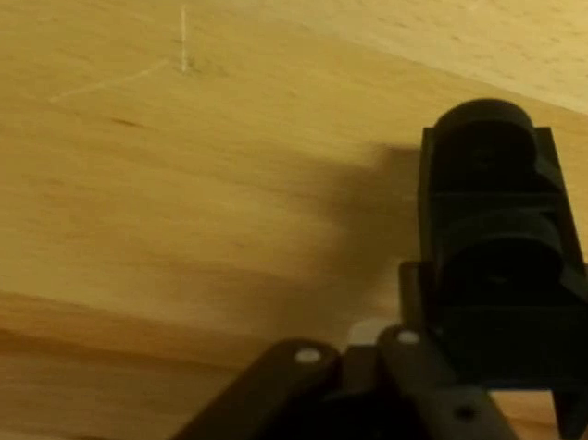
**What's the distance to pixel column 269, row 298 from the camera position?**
21.3 centimeters

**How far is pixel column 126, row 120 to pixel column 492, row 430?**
13.5 centimeters

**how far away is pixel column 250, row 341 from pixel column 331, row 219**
4.9 centimeters

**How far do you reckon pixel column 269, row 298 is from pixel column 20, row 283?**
7.1 centimeters

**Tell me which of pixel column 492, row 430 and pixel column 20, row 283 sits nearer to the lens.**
Pixel column 492, row 430

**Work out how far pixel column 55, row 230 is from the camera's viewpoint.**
20.2 centimeters

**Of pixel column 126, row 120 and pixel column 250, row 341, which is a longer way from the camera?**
Pixel column 250, row 341

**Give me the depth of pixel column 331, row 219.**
20.4 centimeters

